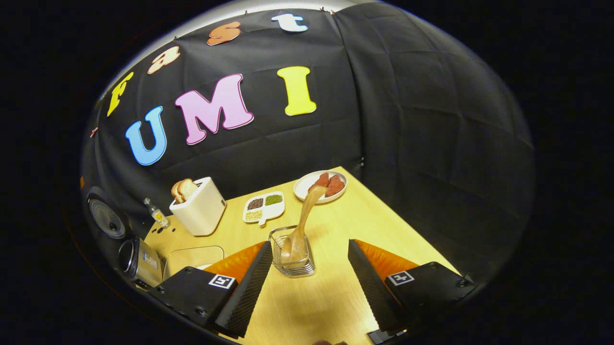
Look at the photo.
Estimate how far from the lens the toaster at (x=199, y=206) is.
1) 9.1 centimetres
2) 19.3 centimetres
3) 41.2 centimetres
3
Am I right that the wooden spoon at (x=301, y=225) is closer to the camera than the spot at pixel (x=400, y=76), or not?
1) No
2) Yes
2
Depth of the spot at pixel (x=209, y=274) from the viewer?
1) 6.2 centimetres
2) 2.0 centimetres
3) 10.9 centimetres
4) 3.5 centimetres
1
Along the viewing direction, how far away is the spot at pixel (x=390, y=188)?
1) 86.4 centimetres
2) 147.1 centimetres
1
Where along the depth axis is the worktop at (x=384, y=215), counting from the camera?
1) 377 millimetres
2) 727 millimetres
1
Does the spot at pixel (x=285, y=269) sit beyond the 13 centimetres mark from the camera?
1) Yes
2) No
1
